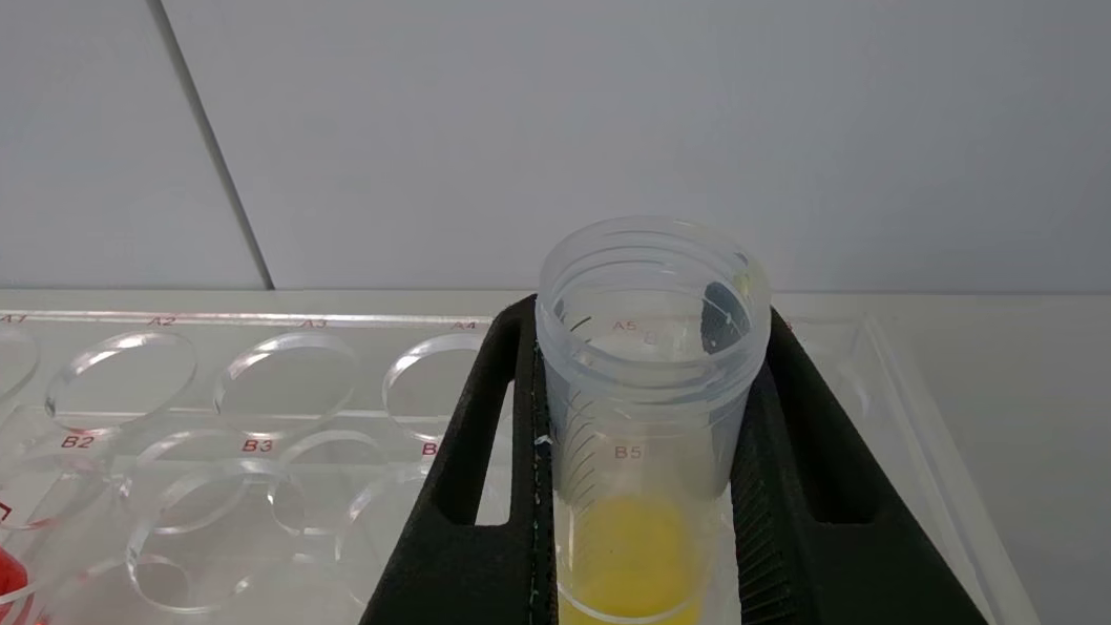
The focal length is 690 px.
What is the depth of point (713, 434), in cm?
11.4
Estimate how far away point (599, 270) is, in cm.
13.5
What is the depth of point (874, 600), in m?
0.080
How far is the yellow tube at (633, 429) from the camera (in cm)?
11.8
